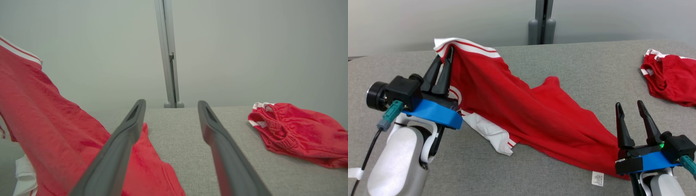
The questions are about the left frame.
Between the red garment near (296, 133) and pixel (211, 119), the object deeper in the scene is the red garment near (296, 133).
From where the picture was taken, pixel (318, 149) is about 8 in away.
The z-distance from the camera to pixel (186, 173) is 8 in.
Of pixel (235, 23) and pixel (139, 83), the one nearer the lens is pixel (235, 23).
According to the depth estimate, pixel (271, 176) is 8 in from the camera.
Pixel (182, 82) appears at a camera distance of 27 in.
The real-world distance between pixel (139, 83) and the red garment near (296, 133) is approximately 25 in.
